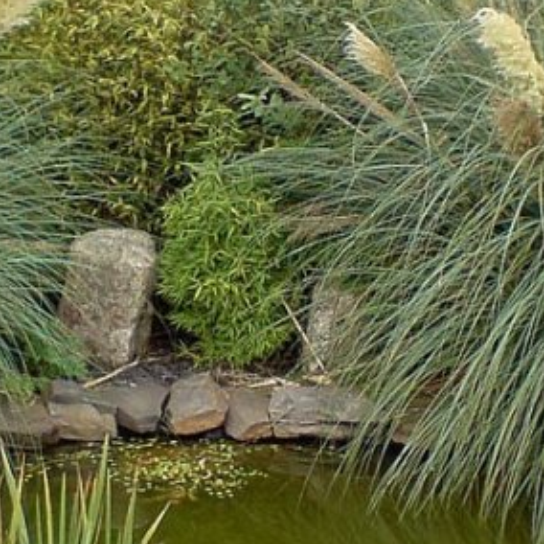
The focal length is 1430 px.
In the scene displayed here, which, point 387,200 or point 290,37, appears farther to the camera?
point 290,37

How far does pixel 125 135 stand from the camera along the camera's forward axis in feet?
18.0

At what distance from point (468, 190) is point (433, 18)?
2.15ft

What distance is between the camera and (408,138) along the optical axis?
4774mm

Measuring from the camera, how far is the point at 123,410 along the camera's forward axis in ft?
16.0

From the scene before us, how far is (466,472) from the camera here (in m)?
4.23

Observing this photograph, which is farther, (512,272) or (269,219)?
(269,219)

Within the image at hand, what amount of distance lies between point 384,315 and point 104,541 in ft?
4.09

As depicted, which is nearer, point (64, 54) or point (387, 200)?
point (387, 200)

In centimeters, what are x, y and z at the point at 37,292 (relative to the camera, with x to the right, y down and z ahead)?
(-78, 7, 472)

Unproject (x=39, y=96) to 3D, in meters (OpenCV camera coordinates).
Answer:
(-0.85, -0.64, 5.20)

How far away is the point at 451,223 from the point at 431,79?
1.60ft

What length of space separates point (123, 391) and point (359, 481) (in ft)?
3.06

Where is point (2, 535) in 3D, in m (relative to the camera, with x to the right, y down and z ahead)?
(-0.71, 0.70, 3.82)

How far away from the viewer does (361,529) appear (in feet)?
13.7

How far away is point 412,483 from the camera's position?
4477mm

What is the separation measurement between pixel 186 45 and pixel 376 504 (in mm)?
2023

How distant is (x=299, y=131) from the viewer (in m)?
5.39

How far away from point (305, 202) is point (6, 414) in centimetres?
142

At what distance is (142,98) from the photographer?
5458 mm

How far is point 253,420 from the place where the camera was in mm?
4841
